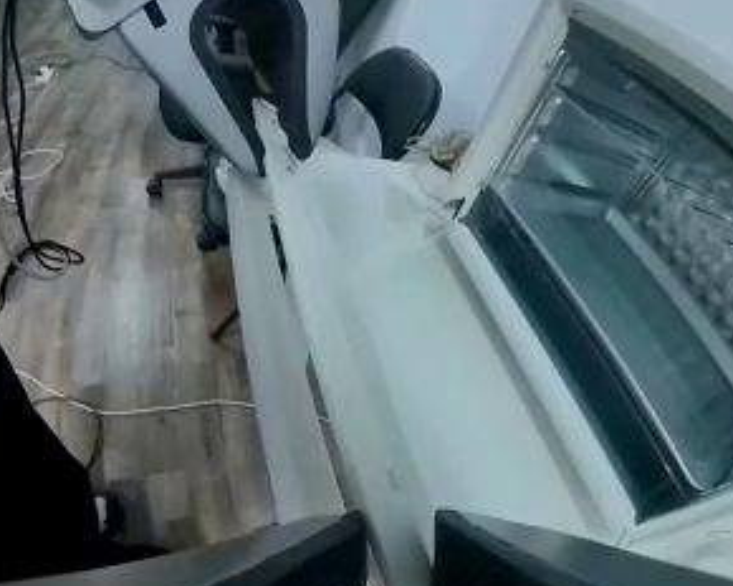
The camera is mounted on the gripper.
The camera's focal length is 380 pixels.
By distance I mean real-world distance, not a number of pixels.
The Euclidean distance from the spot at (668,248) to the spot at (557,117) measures 0.223 m.
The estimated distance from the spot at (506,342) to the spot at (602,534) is 0.179 m.
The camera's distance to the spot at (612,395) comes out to 0.262 m.
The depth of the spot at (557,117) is 0.301 m.
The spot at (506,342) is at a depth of 0.327 m.
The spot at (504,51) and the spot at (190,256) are 1.133 m apart.
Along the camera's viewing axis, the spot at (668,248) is 0.371 m out.
